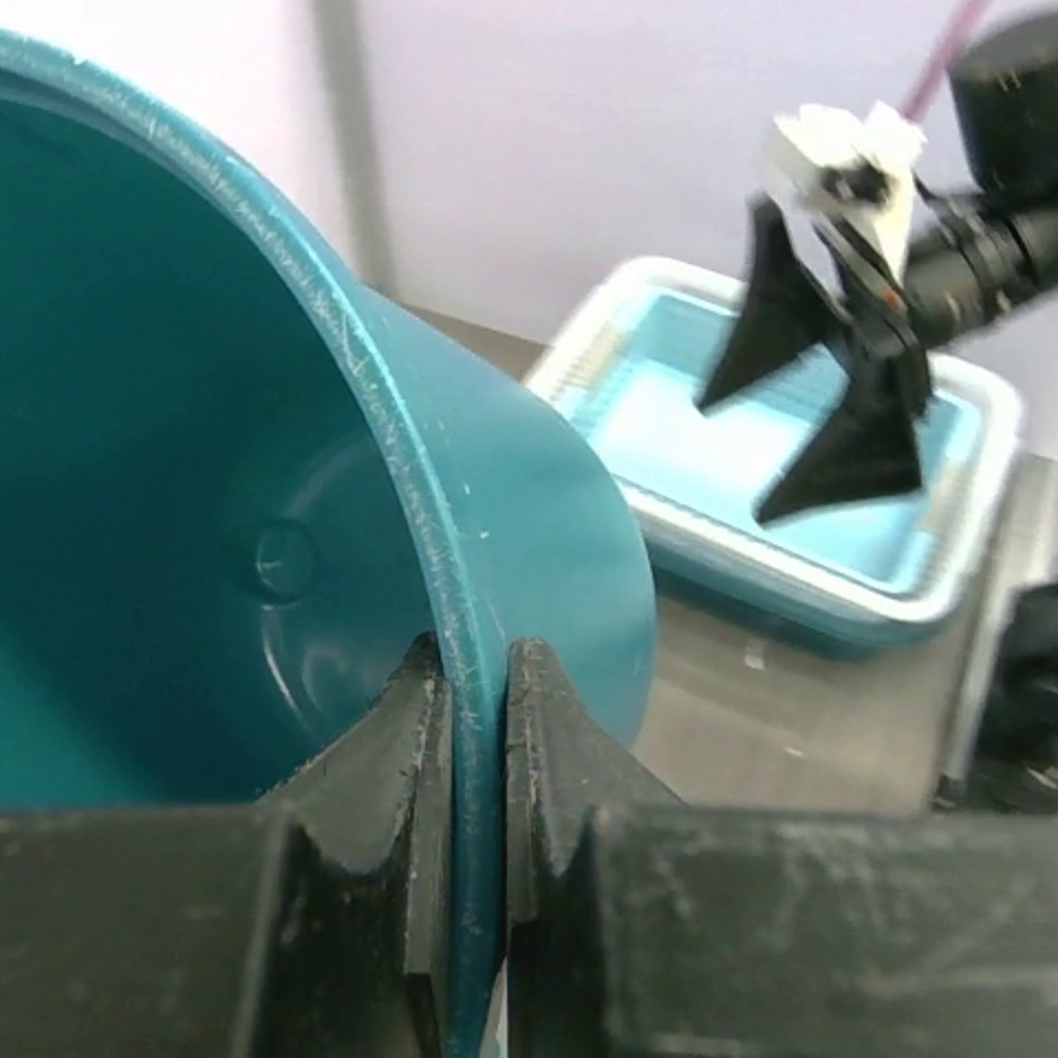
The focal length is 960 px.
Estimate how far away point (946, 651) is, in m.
0.777
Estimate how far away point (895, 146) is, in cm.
38.3
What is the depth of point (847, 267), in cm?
41.9
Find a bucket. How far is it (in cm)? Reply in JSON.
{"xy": [38, 486], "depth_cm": 23.7}
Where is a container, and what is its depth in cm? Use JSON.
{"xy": [622, 395], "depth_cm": 88.9}
